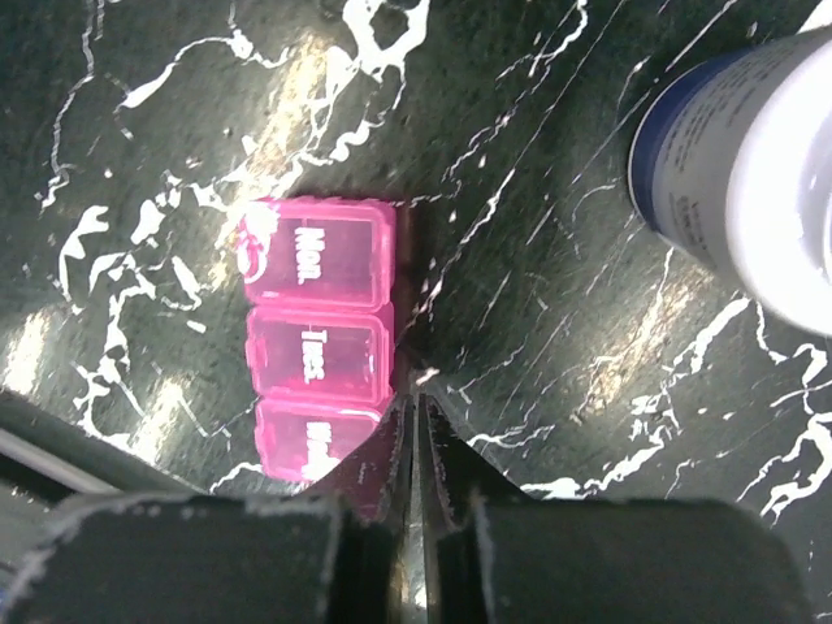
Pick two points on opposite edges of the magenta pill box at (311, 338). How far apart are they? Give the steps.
Actual size ≈ 4.1 cm
Endpoints: (247, 338), (393, 340)
Apparent size = √((393 - 247)² + (340 - 338)²) = 146 px
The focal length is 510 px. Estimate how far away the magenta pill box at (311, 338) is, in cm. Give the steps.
Distance = focal length · actual size / apparent size = 510 · 4.1 / 146 = 14.3 cm
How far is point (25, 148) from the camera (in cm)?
15.1
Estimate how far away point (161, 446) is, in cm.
18.7
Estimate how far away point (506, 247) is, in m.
0.15
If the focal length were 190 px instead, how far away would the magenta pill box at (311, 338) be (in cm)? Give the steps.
Distance = focal length · actual size / apparent size = 190 · 4.1 / 146 = 5.3 cm
